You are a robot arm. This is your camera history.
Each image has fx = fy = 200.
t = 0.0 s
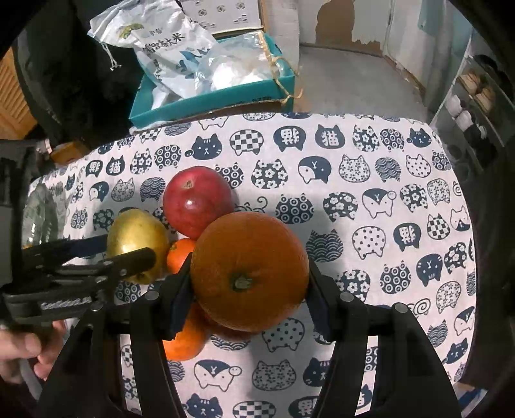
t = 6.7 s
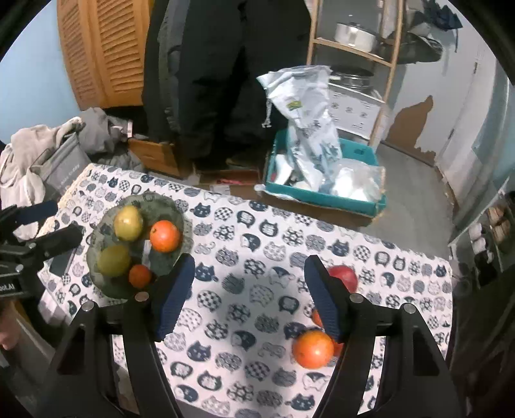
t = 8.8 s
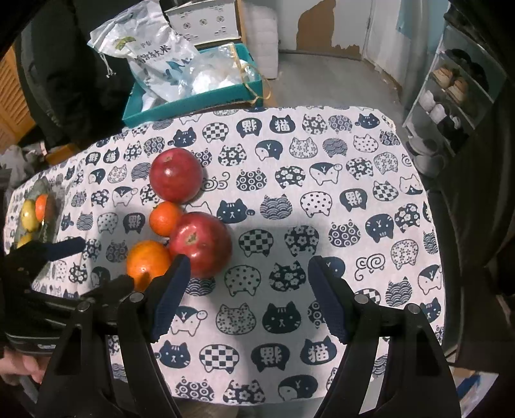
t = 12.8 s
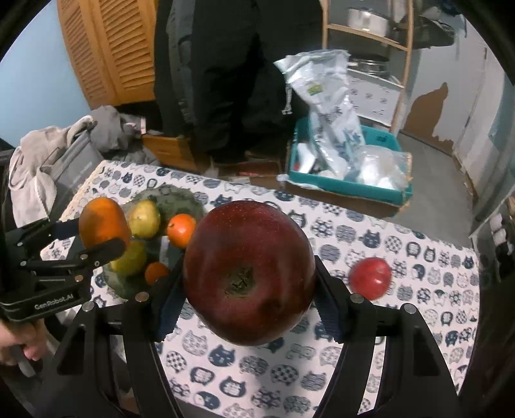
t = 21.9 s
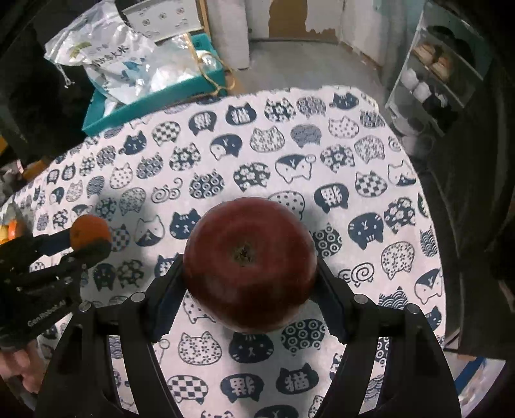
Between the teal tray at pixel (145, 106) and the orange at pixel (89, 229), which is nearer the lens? orange
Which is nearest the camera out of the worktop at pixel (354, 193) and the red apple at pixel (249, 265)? red apple
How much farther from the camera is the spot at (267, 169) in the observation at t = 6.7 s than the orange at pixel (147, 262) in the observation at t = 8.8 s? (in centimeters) 41.0
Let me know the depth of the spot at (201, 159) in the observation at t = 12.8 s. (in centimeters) 92.0
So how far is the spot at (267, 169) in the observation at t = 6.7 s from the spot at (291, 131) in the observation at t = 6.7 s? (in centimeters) 14.0
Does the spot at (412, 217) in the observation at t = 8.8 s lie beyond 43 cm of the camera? no
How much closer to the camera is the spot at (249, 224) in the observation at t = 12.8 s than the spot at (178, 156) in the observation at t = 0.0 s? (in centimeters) 15.4
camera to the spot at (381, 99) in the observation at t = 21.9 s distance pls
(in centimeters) 79.0
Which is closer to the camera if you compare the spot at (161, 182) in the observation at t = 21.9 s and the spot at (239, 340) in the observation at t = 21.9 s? spot at (239, 340) in the observation at t = 21.9 s
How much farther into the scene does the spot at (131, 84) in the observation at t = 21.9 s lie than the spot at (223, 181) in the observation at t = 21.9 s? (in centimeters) 12.4
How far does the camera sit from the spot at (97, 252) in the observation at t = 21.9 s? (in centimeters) 13.0
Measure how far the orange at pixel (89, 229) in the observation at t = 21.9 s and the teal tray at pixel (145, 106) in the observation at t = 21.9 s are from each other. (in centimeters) 31.4
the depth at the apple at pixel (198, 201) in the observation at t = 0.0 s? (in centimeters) 16.3
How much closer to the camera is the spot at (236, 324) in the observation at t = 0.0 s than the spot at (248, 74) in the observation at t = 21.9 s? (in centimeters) 80.0
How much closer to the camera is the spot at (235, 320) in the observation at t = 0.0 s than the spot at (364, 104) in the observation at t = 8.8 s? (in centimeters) 77.6
